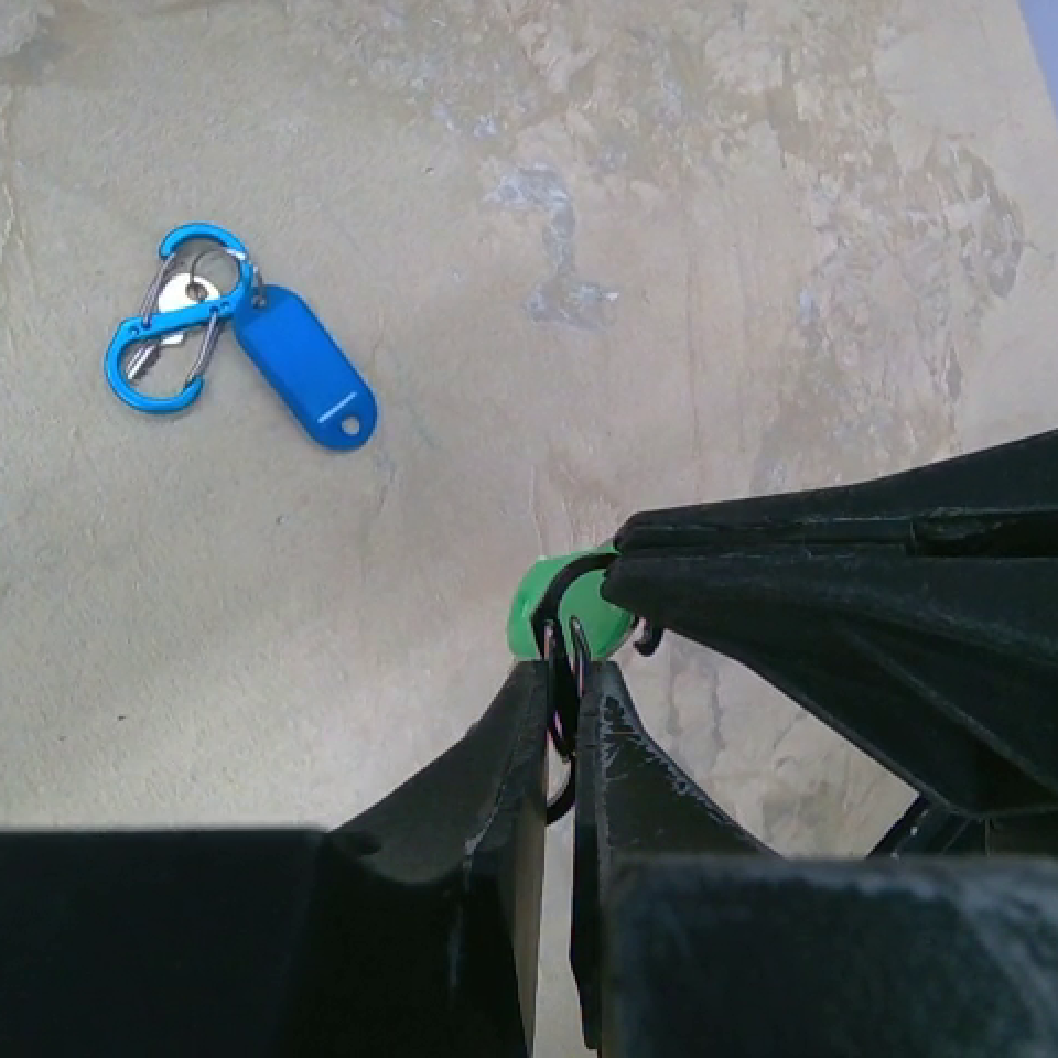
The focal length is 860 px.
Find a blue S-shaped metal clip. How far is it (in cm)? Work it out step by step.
Position in the image: (148, 325)
Opposite edges: (134, 408), (223, 231)
Span in the image = sqrt((223 - 134)^2 + (408 - 231)^2) = 198 px
Actual span ≈ 5.2 cm
Depth = focal length * actual span / span in the image = 860 * 5.2 / 198 = 22.6 cm
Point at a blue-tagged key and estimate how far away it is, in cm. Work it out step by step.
Position in the image: (281, 331)
Opposite edges: (252, 296), (363, 441)
Span in the image = sqrt((363 - 252)^2 + (441 - 296)^2) = 183 px
Actual span ≈ 4.7 cm
Depth = focal length * actual span / span in the image = 860 * 4.7 / 183 = 22.1 cm
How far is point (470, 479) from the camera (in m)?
0.263
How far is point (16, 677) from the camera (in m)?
0.196
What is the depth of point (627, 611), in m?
0.148
